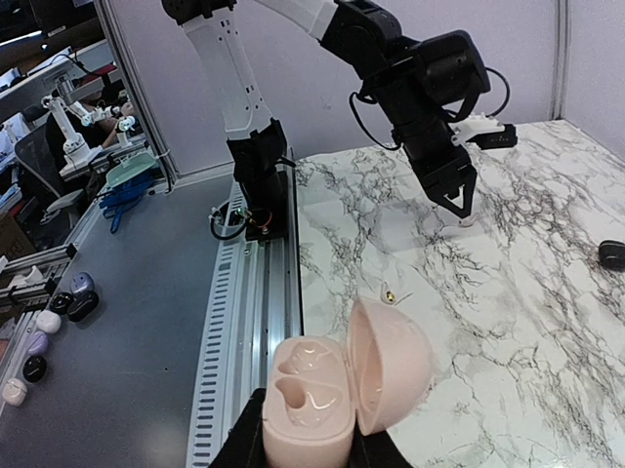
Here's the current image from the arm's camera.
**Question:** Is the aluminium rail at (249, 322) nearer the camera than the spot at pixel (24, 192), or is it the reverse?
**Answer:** the aluminium rail at (249, 322)

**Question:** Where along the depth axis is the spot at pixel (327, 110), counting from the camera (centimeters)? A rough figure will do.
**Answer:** around 71 centimeters

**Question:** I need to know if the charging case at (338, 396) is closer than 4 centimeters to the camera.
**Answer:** no

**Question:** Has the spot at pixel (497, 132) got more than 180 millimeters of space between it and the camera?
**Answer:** yes

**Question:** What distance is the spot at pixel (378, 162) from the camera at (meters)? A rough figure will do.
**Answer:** around 0.64 meters

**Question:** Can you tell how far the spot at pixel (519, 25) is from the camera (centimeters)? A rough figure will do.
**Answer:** around 58 centimeters

